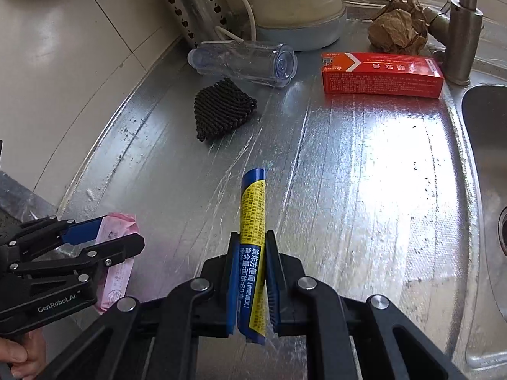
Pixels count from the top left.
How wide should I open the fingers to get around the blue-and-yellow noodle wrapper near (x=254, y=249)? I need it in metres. 0.010
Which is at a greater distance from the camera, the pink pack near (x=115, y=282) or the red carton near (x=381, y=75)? red carton
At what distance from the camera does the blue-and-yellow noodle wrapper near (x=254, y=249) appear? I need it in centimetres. 9.7
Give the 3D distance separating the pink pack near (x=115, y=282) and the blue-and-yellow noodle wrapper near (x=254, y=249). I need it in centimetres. 10.6
